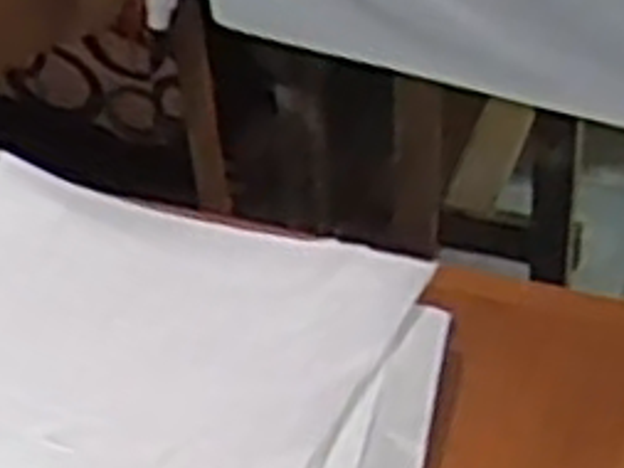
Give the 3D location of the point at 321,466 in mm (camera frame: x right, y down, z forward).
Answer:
(6, 133, 829)

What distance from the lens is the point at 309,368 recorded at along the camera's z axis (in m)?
0.903

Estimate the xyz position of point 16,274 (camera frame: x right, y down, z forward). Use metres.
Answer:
(-0.204, 0.028, 1.014)

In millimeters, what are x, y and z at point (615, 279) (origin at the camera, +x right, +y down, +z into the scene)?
(457, 69, 2201)

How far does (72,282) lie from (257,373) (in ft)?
0.555

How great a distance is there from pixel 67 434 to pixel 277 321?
0.160 meters

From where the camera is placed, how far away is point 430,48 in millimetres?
1325

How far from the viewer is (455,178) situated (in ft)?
6.983

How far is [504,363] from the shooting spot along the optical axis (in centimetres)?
93.0

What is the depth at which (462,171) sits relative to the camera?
2.123 m

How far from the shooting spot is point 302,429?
860 millimetres

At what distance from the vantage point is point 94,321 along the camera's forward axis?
960 mm

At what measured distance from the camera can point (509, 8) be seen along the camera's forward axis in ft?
4.112

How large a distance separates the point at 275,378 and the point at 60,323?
159 mm

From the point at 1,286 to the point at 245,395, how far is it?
0.212 metres

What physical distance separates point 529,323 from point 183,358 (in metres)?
0.224

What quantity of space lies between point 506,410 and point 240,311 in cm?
18.7

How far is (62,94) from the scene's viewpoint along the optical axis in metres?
2.258
